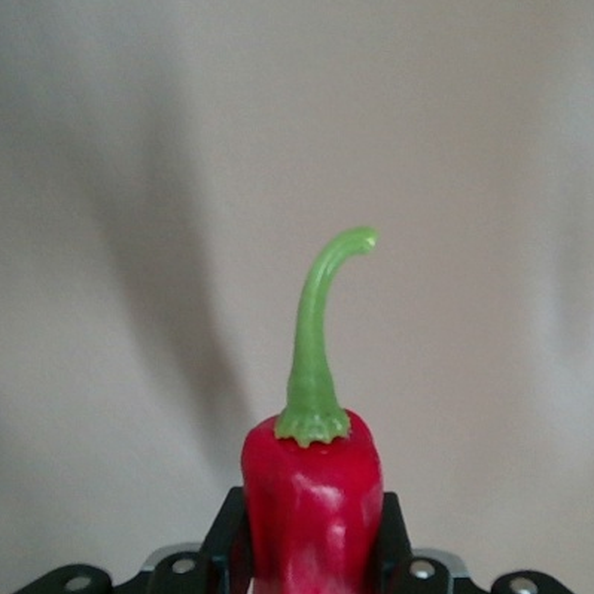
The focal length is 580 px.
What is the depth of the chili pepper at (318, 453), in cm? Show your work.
Actual size ≈ 3.2 cm
Edges: (241, 456), (375, 452)
Size in pixels = √((375 − 241)² + (456 − 452)²) = 134 px
Distance = focal length × actual size ÷ size in pixels = 580 × 3.2 ÷ 134 = 13.9 cm
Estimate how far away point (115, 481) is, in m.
0.260
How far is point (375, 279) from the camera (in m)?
0.295
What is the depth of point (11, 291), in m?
0.230
